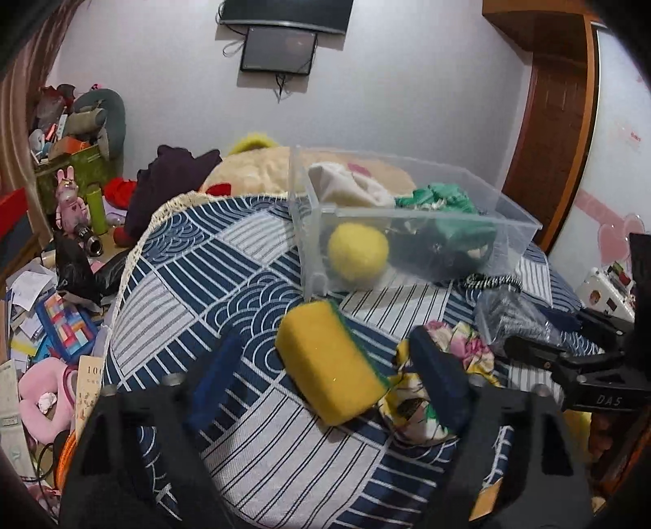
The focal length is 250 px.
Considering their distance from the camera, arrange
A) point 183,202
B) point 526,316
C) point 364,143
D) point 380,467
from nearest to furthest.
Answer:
point 380,467, point 526,316, point 183,202, point 364,143

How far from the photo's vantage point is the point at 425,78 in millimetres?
1270

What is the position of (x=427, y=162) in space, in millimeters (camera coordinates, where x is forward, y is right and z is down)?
(299, 137, -135)

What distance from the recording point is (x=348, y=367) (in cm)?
10.9

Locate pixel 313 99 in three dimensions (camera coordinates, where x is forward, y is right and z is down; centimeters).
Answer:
(127.1, -7.3, -98.5)

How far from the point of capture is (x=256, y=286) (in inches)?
7.56

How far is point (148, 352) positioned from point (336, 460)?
0.137 m

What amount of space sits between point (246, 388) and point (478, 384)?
0.121m

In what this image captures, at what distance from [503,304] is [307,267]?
150 millimetres

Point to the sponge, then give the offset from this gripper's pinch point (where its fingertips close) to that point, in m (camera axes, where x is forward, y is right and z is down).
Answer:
(329, 361), offset (-0.021, 0.002, 0.011)

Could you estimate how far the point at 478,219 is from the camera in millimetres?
171

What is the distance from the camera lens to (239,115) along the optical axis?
1.233 m

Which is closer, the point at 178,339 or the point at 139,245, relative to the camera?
the point at 178,339

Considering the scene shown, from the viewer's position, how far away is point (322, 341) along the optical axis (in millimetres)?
117

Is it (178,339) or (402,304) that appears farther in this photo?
(402,304)

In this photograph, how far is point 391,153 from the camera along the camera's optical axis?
158.8 cm

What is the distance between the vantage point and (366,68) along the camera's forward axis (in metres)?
1.195

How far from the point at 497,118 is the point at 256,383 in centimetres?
243.7
